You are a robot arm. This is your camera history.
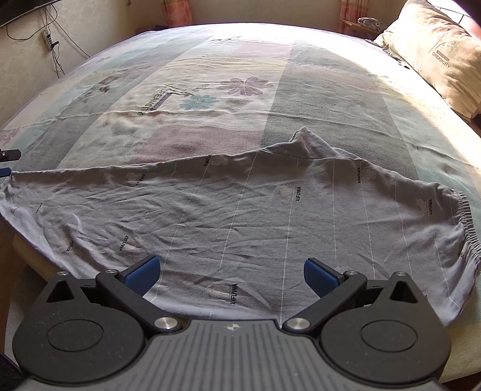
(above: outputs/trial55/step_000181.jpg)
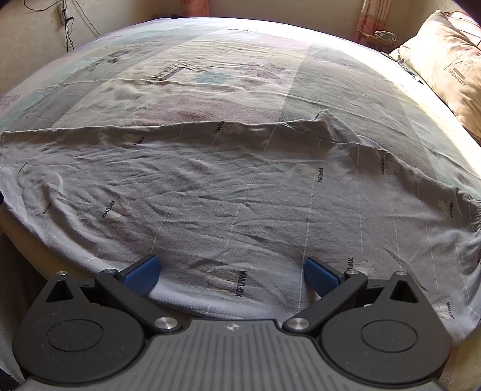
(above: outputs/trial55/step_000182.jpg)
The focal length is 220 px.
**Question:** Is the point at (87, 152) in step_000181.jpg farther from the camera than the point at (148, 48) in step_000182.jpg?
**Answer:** no

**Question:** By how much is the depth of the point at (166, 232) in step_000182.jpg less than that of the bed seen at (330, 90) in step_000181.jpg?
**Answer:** 231 mm

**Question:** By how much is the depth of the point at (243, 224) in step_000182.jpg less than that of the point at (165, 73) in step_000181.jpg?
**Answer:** 329 mm

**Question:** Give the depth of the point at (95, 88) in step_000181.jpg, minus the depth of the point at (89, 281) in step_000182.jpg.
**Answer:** 443 mm

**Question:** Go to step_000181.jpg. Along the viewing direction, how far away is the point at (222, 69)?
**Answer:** 486 mm

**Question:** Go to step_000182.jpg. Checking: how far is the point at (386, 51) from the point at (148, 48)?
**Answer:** 1764 mm

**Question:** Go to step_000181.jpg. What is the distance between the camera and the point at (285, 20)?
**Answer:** 1681 mm

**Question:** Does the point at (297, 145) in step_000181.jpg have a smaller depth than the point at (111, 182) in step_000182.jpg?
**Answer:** no

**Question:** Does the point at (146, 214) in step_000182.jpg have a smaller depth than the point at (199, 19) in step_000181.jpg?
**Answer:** yes

